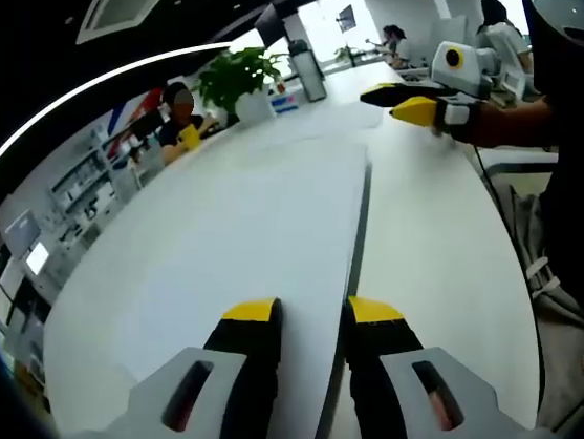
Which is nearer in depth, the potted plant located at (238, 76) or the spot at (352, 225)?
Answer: Between the potted plant located at (238, 76) and the spot at (352, 225), the one that comes first in depth is the spot at (352, 225).
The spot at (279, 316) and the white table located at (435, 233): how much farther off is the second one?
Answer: Along the depth axis, the white table located at (435, 233) lies beyond the spot at (279, 316) by 0.024 meters.
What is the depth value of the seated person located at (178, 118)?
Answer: The distance between the lens and the seated person located at (178, 118) is 1.038 meters.
